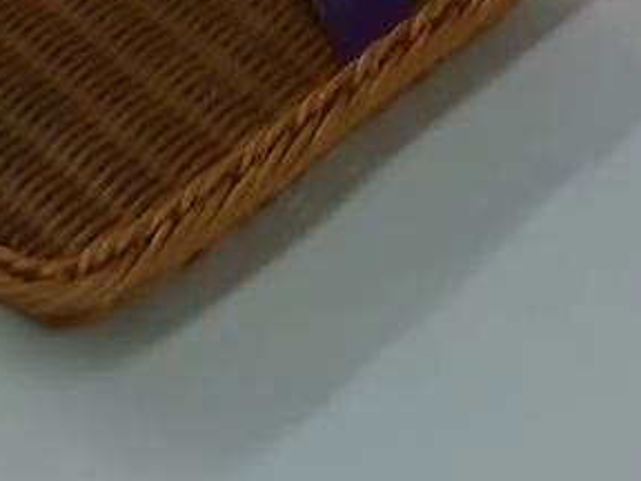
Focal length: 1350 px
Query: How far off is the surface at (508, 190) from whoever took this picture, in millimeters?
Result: ~485mm
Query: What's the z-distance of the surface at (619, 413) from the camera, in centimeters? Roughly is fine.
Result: ~43cm
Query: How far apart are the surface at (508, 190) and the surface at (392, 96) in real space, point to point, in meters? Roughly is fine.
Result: ~0.05m
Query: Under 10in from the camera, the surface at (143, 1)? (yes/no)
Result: no
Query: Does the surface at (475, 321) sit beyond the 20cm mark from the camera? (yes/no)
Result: yes
